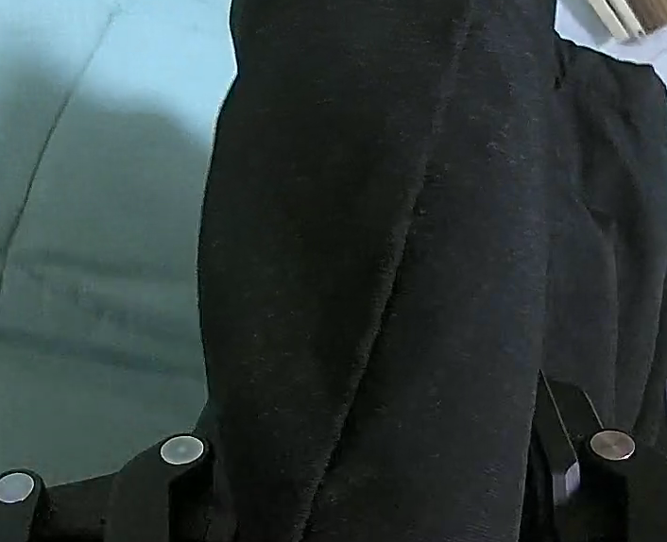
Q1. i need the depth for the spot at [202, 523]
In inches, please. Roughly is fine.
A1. 3in

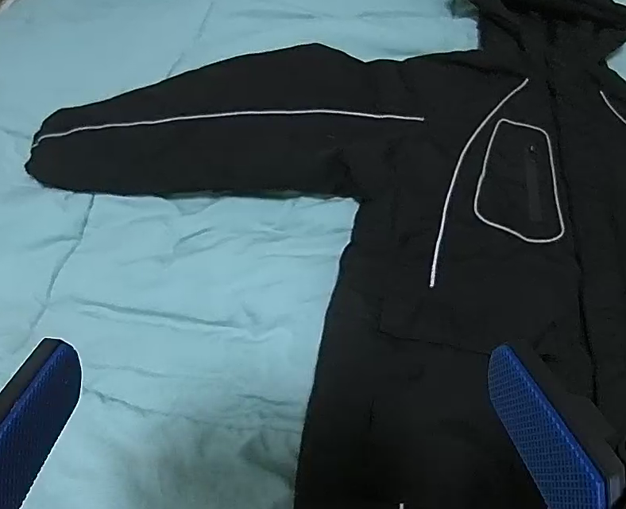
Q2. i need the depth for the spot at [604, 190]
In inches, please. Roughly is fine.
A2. 19in

